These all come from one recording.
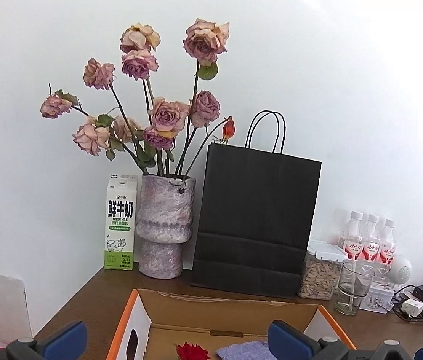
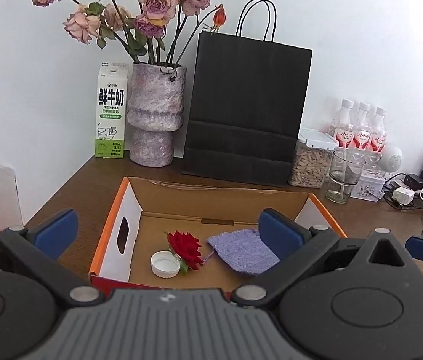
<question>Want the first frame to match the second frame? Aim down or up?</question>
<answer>down</answer>
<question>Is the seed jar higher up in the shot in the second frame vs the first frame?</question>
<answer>yes</answer>
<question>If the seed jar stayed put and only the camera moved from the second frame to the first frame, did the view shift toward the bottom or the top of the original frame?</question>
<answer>the top</answer>
